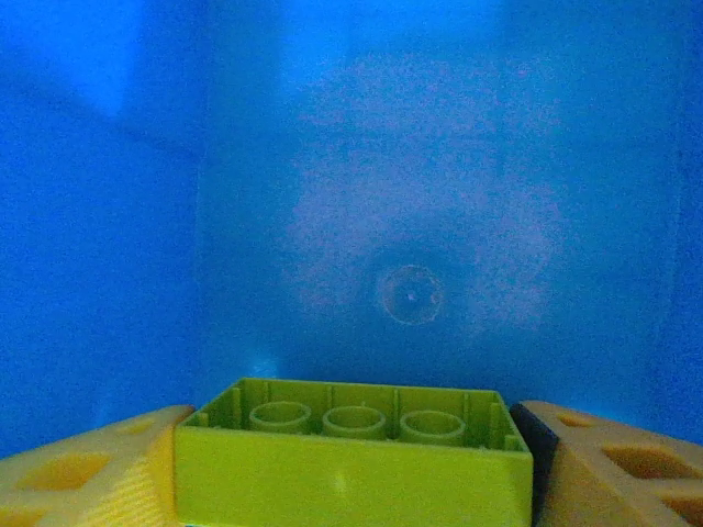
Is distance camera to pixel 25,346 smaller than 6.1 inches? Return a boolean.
true

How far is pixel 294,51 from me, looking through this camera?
12.1 centimeters

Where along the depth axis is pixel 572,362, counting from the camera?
11.2 centimeters

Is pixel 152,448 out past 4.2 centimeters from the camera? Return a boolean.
true

